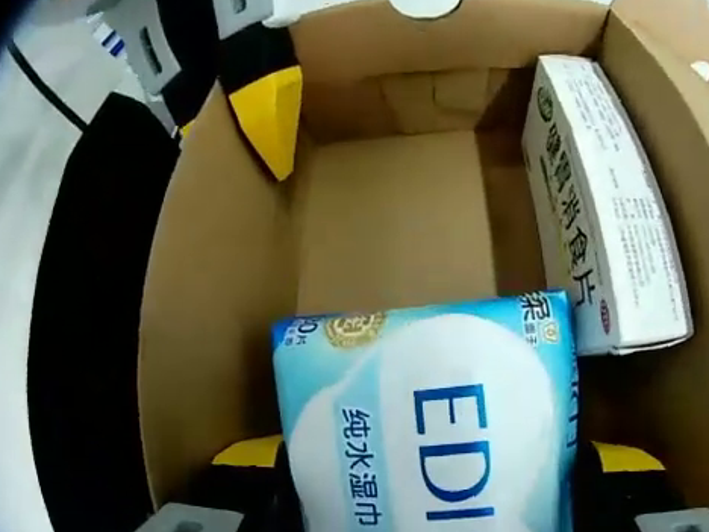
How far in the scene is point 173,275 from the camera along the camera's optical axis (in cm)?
8.9

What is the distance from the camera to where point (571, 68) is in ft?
0.313

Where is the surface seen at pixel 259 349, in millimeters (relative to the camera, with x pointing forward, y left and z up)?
(131, 42, -34)

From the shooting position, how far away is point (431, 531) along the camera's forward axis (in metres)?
0.070

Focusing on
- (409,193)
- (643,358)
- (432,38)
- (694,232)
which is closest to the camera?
(694,232)

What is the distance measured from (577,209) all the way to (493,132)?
9.6 cm

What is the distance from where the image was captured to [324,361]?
8.0cm

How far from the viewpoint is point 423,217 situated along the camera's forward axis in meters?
0.158

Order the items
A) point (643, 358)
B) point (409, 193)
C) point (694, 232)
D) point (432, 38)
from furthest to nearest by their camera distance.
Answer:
point (409, 193) > point (432, 38) > point (643, 358) > point (694, 232)

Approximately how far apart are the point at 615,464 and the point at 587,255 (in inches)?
2.65

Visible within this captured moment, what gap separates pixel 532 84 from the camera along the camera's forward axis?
0.402 ft

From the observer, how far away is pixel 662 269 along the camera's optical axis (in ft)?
0.198

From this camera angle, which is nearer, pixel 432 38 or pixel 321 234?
pixel 432 38

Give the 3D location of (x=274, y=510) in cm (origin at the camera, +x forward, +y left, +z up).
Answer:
(6.2, 2.4, -5.9)

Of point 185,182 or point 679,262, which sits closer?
point 679,262

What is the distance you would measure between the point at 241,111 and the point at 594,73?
14.8cm

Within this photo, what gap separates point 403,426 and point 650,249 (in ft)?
0.285

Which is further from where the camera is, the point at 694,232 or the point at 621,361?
the point at 621,361

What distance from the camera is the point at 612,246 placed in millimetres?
68

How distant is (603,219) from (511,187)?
0.084 meters

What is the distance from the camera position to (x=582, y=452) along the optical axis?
69 millimetres

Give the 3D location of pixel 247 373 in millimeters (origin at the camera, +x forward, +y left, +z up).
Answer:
(119, 45, -41)

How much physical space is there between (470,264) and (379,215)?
2.09 inches
